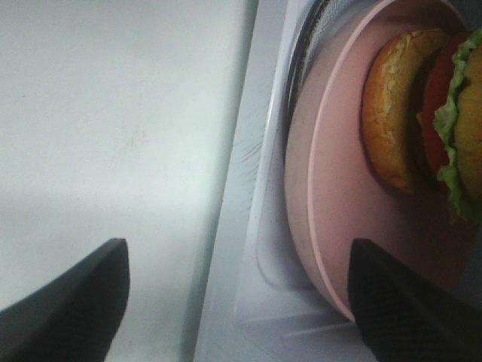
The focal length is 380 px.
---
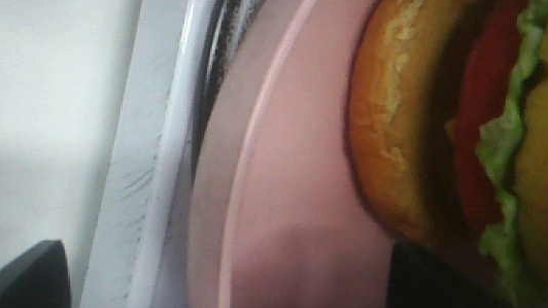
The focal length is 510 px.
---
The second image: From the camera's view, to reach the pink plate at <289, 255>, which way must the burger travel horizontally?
Left.

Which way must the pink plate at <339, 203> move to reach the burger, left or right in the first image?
Right.

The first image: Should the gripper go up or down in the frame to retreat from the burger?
Down.

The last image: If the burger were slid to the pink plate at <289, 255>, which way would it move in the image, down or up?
Down.

